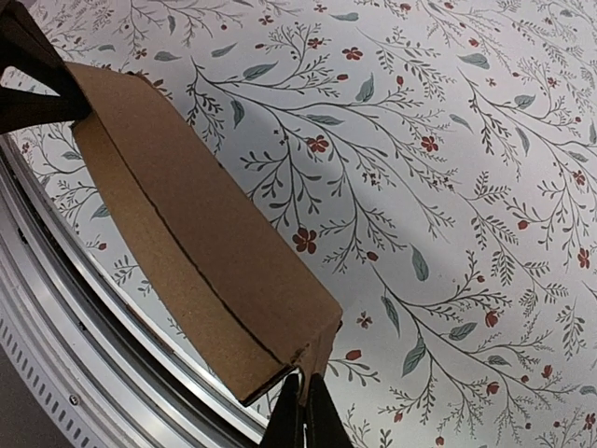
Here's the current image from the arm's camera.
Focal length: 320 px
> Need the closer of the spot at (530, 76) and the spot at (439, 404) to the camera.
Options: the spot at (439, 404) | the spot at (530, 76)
the spot at (439, 404)
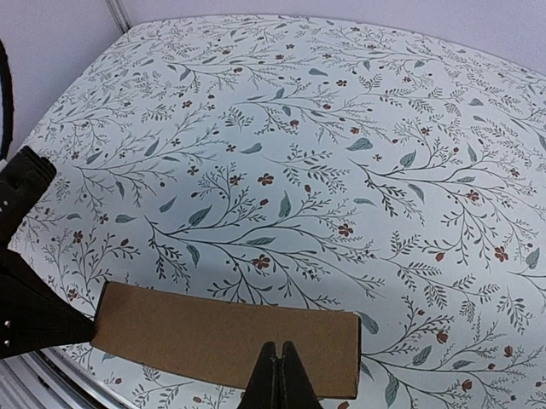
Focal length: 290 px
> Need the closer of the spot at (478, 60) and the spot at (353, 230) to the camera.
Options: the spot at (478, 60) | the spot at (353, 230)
the spot at (353, 230)
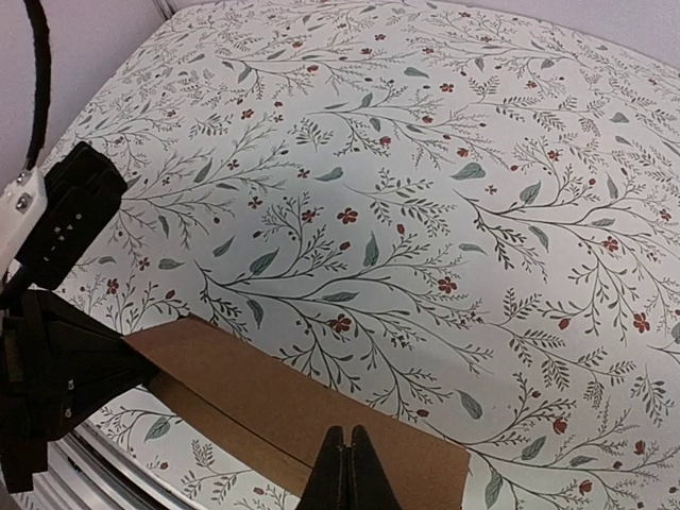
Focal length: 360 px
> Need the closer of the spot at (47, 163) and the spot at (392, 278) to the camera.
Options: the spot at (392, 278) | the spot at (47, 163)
the spot at (392, 278)
